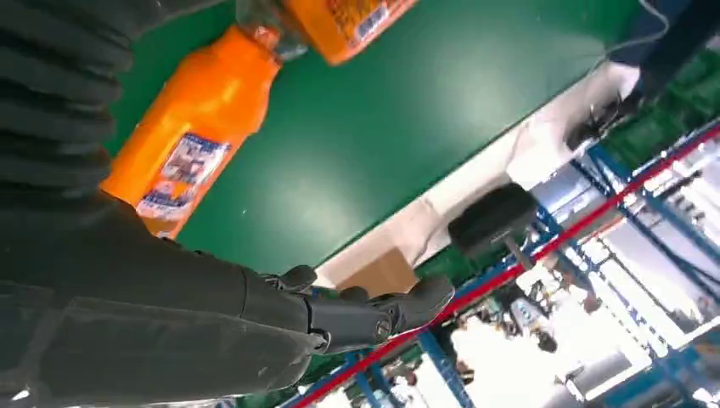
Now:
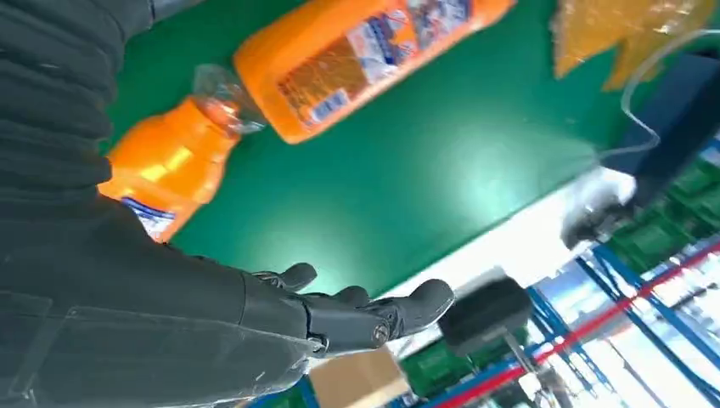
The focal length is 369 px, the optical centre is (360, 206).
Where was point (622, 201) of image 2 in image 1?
[624, 96]
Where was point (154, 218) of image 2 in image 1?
[213, 151]
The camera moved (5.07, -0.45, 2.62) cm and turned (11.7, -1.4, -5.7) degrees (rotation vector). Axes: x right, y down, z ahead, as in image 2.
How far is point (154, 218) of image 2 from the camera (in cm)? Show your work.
Same point in image 1: (213, 151)
Lens distortion: small
Corrected for the turn = (213, 151) rotated by (-11.7, 1.4, 5.7) degrees = (228, 213)
Parallax in x = 228 - 154 = 74 px
Pixels from centre = 228 - 360 = -132 px
Depth = (focal length * move right - pixels from centre * move ahead) / parallax = (369 * 5.07 - (-132) * 2.62) / 74 = (1870.83 - (-345.84)) / 74 = 2216.67 / 74 = 30.0 cm
